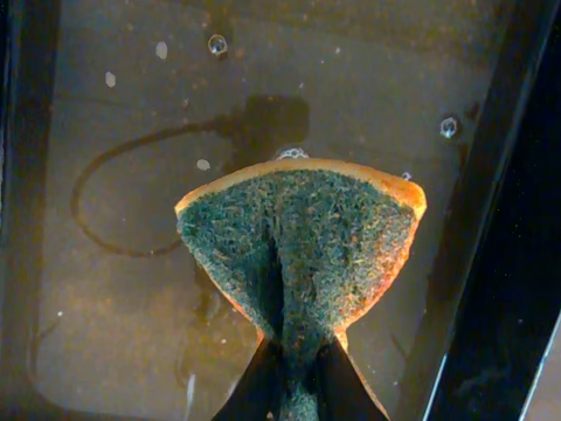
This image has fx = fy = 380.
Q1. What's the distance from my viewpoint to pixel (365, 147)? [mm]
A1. Looks like 134mm.

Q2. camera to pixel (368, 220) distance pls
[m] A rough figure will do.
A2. Estimated at 0.08m.

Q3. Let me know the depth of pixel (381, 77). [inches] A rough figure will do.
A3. That's 5in.

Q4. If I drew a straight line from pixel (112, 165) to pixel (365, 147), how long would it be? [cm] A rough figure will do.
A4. Straight line: 9cm.

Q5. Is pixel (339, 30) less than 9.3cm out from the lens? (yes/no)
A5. no

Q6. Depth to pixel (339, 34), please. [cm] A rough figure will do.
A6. The camera is 13cm from pixel (339, 34).

